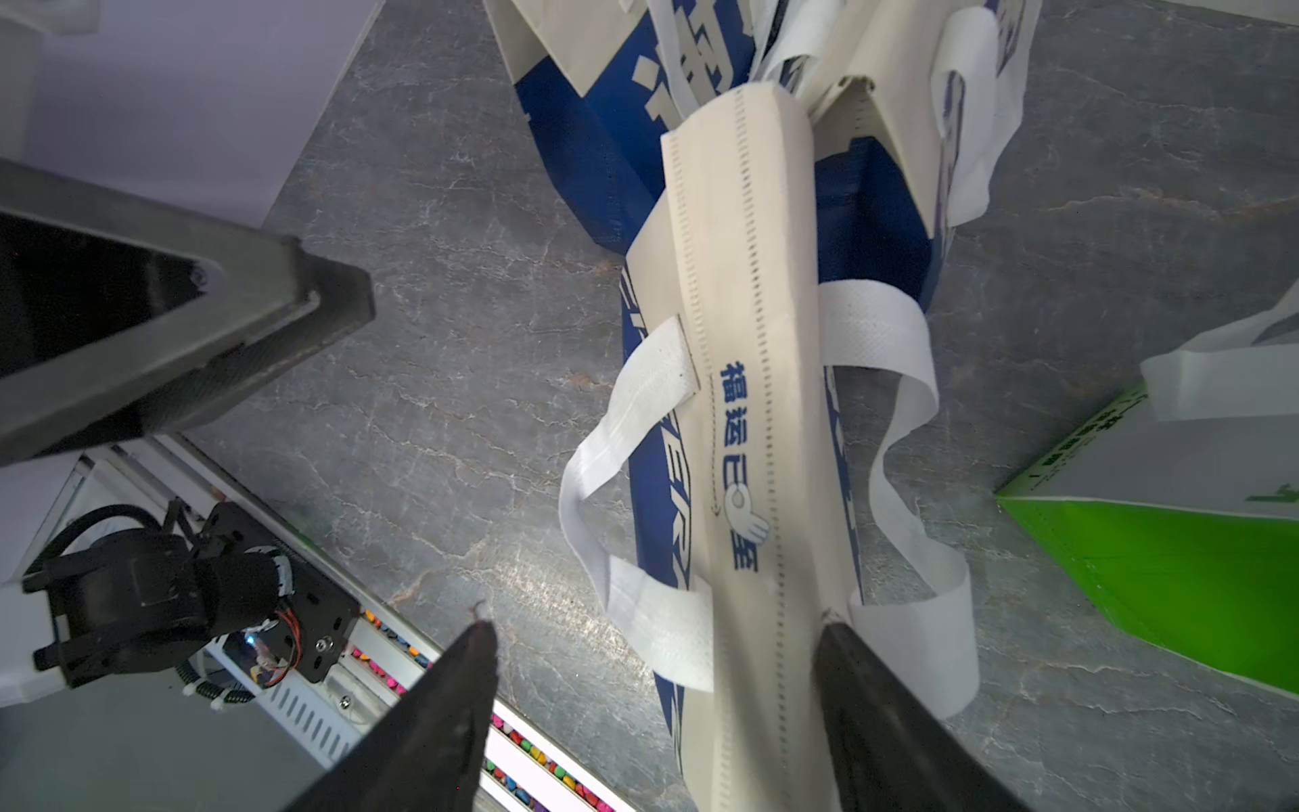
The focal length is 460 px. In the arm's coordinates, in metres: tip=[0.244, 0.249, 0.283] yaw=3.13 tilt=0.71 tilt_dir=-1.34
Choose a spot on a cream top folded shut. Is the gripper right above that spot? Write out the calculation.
Cream top folded shut: pixel (745, 421)
Where the gripper would land: (727, 546)
Offset right in the picture ≈ 0.019 m
Offset up in the picture ≈ 0.048 m
Picture right, in the arm's axes = (cos(yaw), sin(yaw)) = (cos(3.13), sin(3.13)) = (-1.000, 0.012)
Picture up, in the arm's axes = (-sin(yaw), cos(yaw)) = (-0.012, -1.000)
Move = offset right · picture right + offset up · picture up = 0.019 · (-1.000, 0.012) + 0.048 · (-0.012, -1.000) = (-0.020, -0.048) m
Target = tip + move = (0.244, 0.249) + (-0.020, -0.048) = (0.224, 0.201) m
Distance to move = √((-0.020)² + (-0.048)²) = 0.052 m
Lined up (within 0.02 m)? 0.052 ≥ 0.02, so no
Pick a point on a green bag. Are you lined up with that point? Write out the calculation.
Green bag: pixel (1159, 562)
Where the gripper would land: (727, 546)
Offset right in the picture ≈ 0.207 m
Offset up in the picture ≈ 0.005 m, after correcting for the viewing angle (in raw pixels, the point is below the landing spot)
Picture right, in the arm's axes = (cos(yaw), sin(yaw)) = (cos(3.13), sin(3.13)) = (-1.000, 0.012)
Picture up, in the arm's axes = (-sin(yaw), cos(yaw)) = (-0.012, -1.000)
Move = offset right · picture right + offset up · picture up = 0.207 · (-1.000, 0.012) + 0.005 · (-0.012, -1.000) = (-0.207, -0.003) m
Target = tip + move = (0.244, 0.249) + (-0.207, -0.003) = (0.037, 0.246) m
Distance to move = √((-0.207)² + (-0.003)²) = 0.207 m
Lined up (within 0.02 m)? 0.207 ≥ 0.02, so no
